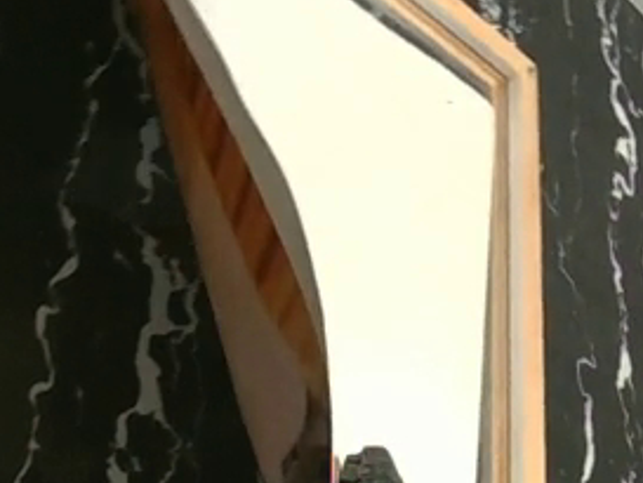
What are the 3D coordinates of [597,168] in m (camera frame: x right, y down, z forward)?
(0.164, -0.043, 0.603)

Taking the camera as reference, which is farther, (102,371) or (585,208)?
(585,208)

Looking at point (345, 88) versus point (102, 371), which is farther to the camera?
point (345, 88)

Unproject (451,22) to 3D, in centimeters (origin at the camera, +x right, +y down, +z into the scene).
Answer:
(6.4, -10.5, 50.8)

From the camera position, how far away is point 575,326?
20.68 inches

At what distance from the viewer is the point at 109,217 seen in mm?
342

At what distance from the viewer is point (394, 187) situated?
17.75 inches

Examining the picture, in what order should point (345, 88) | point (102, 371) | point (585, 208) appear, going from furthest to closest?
point (585, 208) > point (345, 88) > point (102, 371)

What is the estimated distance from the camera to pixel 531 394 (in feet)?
1.467

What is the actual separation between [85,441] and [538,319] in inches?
9.30

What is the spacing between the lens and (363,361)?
1.298 feet

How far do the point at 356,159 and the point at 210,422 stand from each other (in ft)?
0.487

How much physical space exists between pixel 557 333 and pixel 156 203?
240 mm

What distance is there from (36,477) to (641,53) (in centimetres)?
55.4

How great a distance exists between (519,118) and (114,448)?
0.966 ft

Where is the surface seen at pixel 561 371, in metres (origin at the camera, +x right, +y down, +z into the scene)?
(0.121, 0.065, 0.501)

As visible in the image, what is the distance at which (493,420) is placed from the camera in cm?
43.6

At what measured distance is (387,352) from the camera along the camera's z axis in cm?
40.8

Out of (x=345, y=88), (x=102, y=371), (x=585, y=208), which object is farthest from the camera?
(x=585, y=208)

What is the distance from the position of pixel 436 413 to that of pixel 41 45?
0.204m

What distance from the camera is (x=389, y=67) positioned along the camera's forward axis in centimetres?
48.2

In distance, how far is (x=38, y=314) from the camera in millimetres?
311
